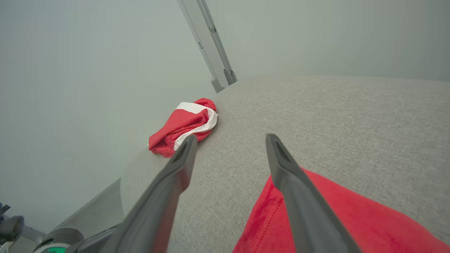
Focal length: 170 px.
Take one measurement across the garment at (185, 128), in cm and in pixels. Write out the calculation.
Real size ≈ 16.9 cm
Endpoints: (161, 155), (211, 100)
Apparent size = √((211 - 161)² + (155 - 100)²) = 74 px
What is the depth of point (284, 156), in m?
0.091
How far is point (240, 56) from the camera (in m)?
1.000
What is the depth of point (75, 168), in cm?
82.6
